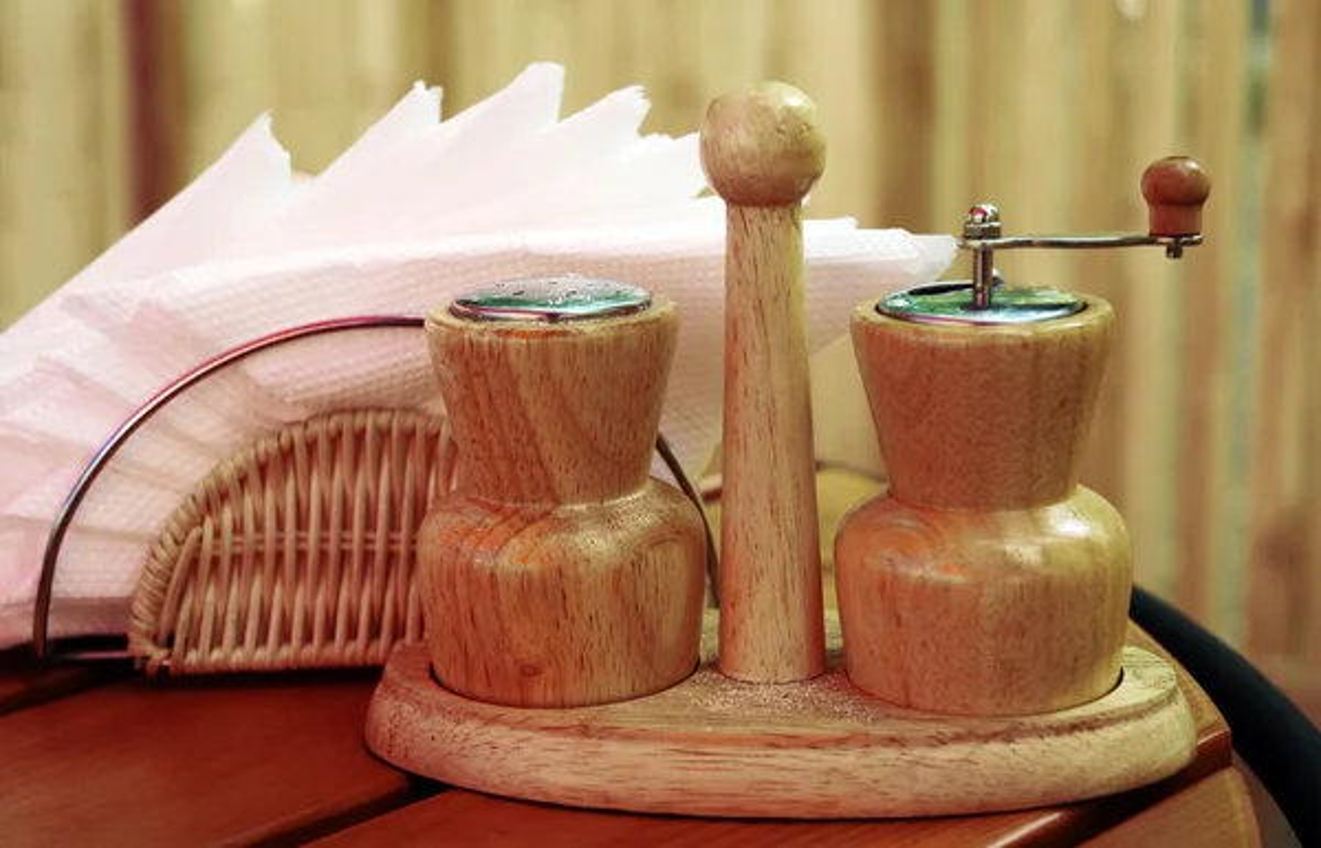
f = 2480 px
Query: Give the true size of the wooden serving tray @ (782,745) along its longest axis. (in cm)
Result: Around 16.8 centimeters
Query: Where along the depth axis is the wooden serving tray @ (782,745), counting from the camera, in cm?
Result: Around 50.1 centimeters
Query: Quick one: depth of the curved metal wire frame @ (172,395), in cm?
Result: Around 56.5 centimeters
